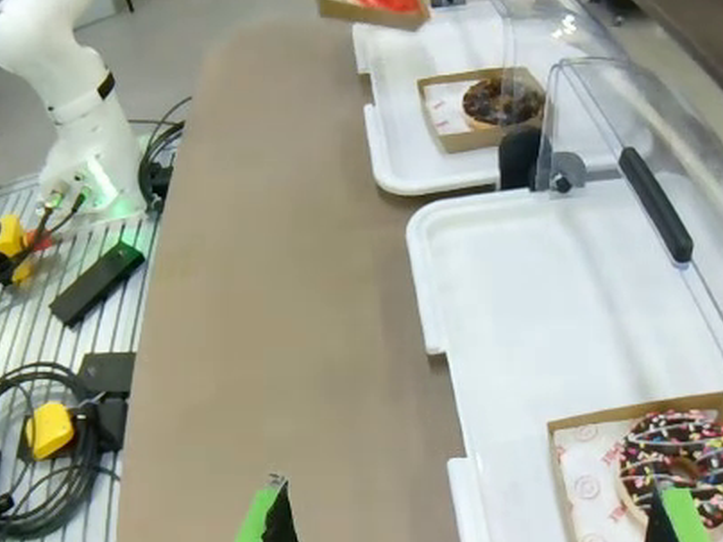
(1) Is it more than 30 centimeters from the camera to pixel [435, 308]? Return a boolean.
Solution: true
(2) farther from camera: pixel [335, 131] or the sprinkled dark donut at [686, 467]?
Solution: pixel [335, 131]
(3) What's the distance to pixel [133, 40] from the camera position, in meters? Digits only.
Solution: 3.431
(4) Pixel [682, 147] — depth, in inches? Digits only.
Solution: 15.7
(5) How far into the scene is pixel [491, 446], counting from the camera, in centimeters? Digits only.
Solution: 46.3
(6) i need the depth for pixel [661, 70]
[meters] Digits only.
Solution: 2.427
